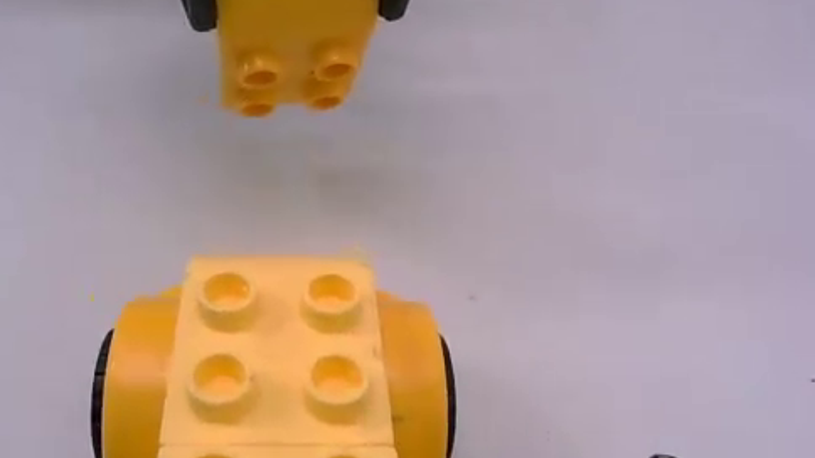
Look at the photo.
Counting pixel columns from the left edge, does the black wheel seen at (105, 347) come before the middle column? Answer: Yes
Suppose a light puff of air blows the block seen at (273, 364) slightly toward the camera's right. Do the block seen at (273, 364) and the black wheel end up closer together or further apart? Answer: Further apart
